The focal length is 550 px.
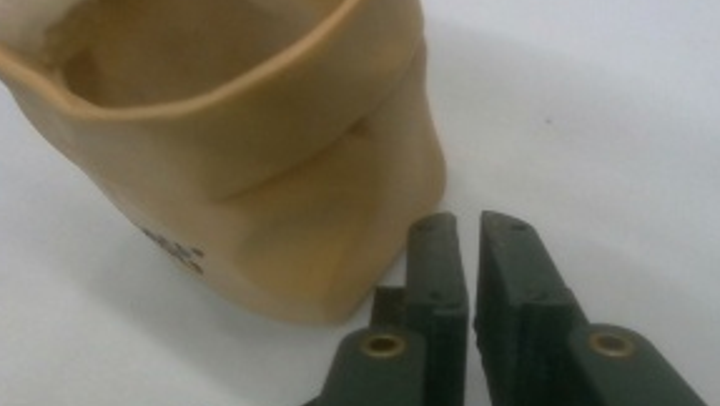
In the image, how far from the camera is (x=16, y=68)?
0.278 ft

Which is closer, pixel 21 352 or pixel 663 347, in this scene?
pixel 663 347

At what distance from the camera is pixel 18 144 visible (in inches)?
7.75

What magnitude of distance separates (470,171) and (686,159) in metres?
0.06

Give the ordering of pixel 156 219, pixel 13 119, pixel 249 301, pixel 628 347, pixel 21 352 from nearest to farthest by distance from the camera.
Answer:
pixel 628 347 → pixel 156 219 → pixel 249 301 → pixel 21 352 → pixel 13 119

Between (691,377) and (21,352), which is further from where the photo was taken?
(21,352)

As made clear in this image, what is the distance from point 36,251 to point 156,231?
8.2 cm

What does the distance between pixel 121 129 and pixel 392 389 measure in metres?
0.05

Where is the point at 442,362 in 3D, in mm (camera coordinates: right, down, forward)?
(11, 21, 71)

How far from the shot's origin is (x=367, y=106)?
90 millimetres

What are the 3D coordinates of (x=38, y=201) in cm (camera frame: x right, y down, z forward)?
(-9.9, 0.0, 18.0)

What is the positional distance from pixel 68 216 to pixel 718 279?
7.09 inches

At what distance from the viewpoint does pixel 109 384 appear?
0.456 ft

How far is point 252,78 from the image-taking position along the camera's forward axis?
72mm

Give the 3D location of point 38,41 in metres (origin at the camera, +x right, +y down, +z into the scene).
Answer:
(-0.050, -0.025, 0.091)

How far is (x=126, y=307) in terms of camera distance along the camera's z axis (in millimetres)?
151

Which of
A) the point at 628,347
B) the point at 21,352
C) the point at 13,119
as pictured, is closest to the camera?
the point at 628,347

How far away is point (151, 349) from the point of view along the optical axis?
0.14m

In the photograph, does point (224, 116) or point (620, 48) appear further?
point (620, 48)

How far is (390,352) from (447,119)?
0.352 ft

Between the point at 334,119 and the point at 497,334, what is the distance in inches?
1.61

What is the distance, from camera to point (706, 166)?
0.14 metres

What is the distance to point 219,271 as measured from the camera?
0.11 m
